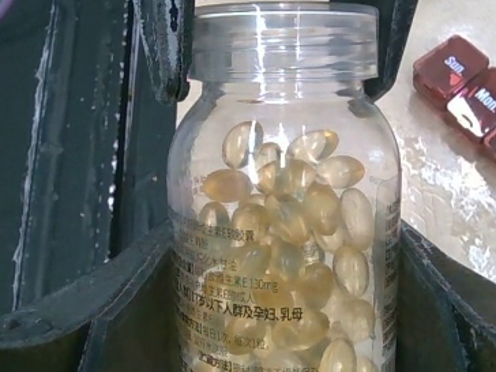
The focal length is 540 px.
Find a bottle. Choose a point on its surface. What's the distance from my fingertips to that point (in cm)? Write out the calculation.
Where the fingertips would meet: at (287, 226), depth ~ 14.9 cm
Bottle: at (284, 173), depth ~ 9.7 cm
Ahead = object depth - fingertip depth = 9.7 - 14.9 = -5.2 cm
Right of the fingertips ~ 0.0 cm
Down from the fingertips ~ -1.6 cm
Distance = sqrt(ahead**2 + right**2 + down**2) = sqrt((-5.2)**2 + 0.0**2 + (-1.6)**2) = 5.4 cm
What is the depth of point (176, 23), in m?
0.100
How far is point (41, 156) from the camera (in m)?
0.367
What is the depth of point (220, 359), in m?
0.102
